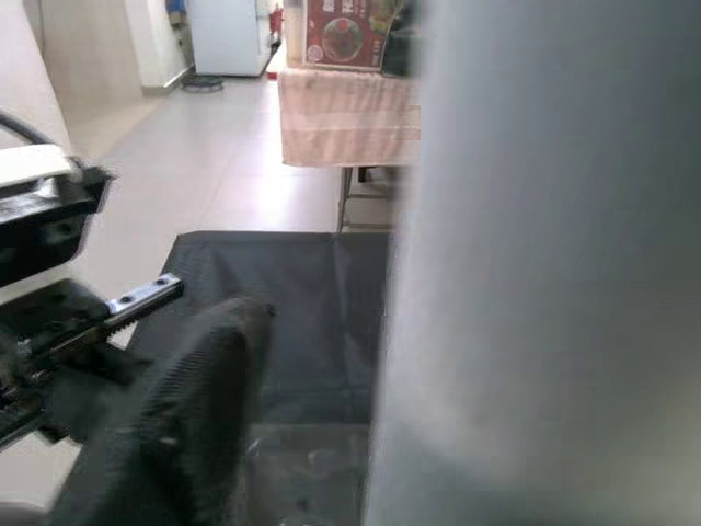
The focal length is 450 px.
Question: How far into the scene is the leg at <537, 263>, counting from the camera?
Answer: 4.6 centimetres.

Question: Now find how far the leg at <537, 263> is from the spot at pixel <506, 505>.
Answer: 3.8 centimetres.

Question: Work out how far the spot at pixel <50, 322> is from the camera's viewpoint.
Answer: 16.7 centimetres.

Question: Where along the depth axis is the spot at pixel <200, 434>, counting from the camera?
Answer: 6.5 centimetres.

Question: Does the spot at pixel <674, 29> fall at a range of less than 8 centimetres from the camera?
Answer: Yes.

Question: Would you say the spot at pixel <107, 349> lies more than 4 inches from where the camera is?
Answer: Yes.

